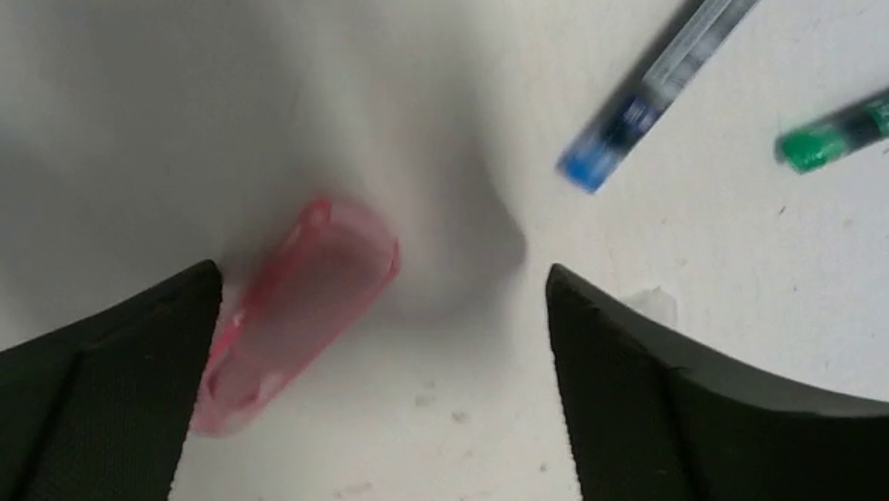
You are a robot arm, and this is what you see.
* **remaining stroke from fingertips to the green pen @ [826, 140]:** 2.5 cm
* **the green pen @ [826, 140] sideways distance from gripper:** 11.1 cm to the right
